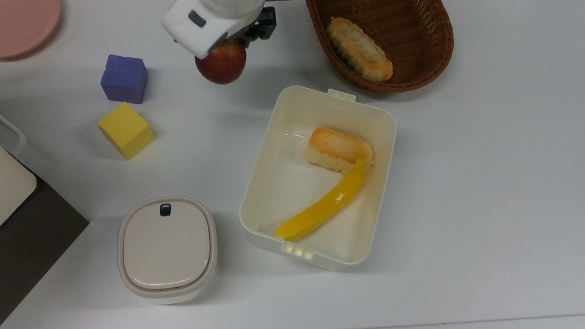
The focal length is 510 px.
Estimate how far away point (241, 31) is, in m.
0.645
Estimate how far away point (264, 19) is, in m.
0.693
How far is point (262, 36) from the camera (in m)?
0.734
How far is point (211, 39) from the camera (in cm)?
57.1
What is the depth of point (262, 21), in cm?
69.7
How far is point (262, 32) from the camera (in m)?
0.730
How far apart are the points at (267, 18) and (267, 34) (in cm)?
3.7
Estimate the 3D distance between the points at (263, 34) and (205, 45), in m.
0.172
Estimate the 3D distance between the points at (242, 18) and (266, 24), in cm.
13.0
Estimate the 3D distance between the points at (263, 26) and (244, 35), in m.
0.030
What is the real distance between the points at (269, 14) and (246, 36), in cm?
4.7
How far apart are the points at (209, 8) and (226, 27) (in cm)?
2.8
